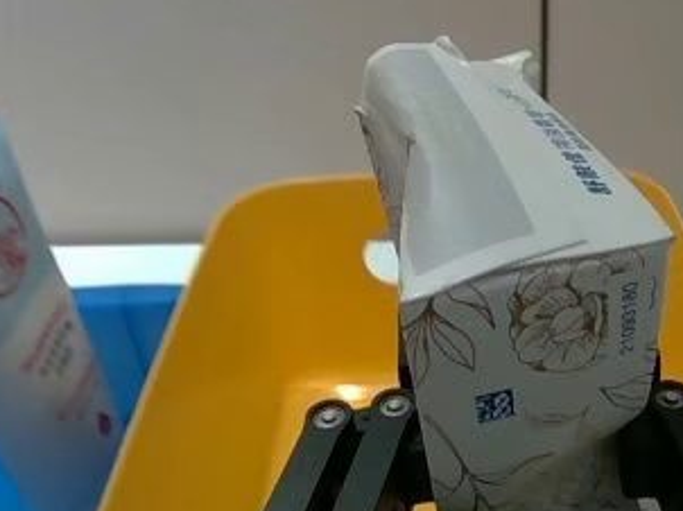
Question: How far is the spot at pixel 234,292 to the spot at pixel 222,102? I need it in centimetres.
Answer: Around 16.6 centimetres

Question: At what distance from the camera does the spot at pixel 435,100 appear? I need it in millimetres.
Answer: Around 145 millimetres

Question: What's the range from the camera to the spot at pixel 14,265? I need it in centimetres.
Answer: Around 35.1 centimetres

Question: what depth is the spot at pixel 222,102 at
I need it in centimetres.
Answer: Around 54.2 centimetres

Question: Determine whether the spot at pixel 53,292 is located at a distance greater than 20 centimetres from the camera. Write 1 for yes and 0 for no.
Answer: 1

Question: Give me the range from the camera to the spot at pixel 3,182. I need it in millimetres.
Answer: Around 347 millimetres

